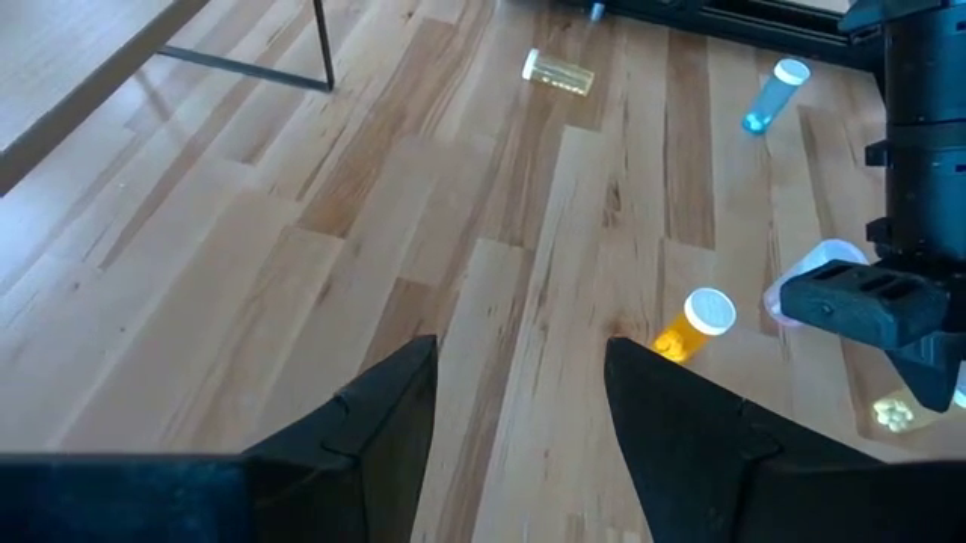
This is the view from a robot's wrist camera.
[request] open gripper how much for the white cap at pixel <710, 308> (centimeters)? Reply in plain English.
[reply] The real-world width of the white cap at pixel <710, 308> is close to 2.7 cm.
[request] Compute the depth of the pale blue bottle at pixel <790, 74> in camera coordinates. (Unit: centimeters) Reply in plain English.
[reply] The pale blue bottle at pixel <790, 74> has a depth from the camera of 40.0 cm.
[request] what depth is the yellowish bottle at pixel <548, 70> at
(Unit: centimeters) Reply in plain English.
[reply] The distance between the lens and the yellowish bottle at pixel <548, 70> is 44.7 cm.
